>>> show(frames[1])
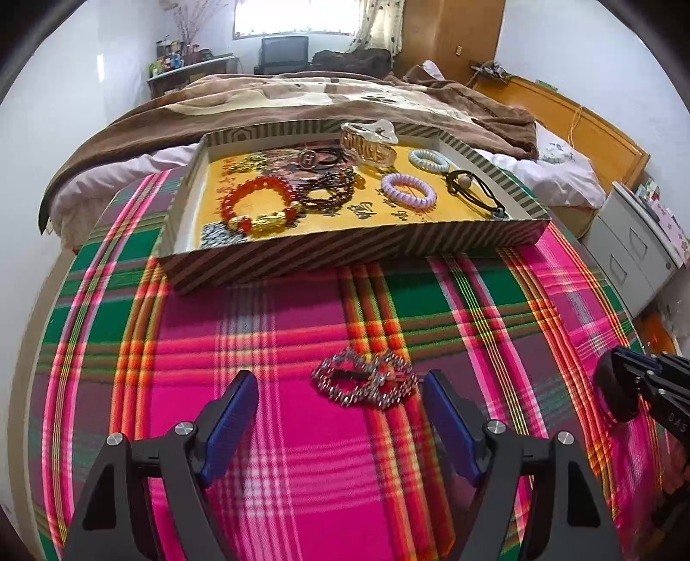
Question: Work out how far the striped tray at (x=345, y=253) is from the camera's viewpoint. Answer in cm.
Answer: 15.7

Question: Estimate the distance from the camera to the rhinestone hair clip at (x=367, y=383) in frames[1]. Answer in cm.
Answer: 12.3

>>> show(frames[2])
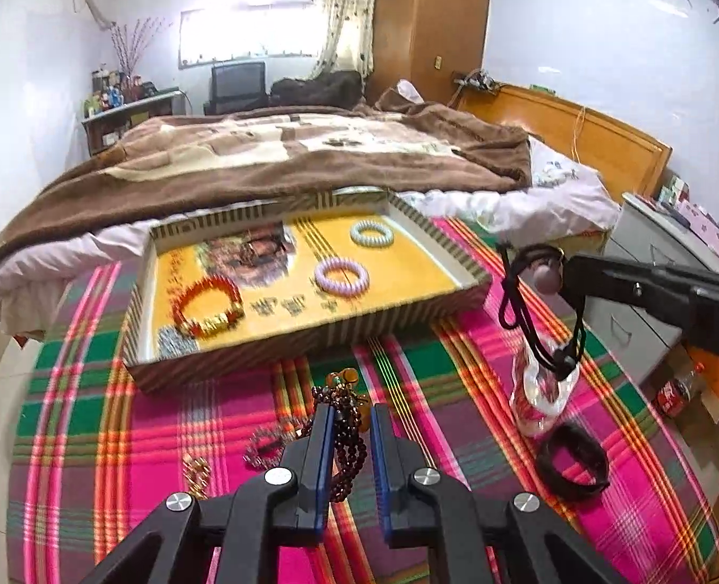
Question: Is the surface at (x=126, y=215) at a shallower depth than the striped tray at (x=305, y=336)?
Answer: no

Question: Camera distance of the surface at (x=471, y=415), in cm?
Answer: 21.6

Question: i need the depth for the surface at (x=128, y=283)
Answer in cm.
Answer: 30.4

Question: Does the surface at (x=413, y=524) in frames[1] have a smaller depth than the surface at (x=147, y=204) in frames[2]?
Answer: yes

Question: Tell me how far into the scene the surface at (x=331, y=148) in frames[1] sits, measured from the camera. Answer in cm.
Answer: 27.4

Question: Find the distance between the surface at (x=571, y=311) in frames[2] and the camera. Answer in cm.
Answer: 33.0

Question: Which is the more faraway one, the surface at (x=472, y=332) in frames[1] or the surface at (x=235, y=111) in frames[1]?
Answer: surface at (x=235, y=111) in frames[1]

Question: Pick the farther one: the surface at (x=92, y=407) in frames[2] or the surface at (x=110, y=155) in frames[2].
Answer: surface at (x=110, y=155) in frames[2]

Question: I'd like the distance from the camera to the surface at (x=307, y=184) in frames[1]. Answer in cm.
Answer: 21.3

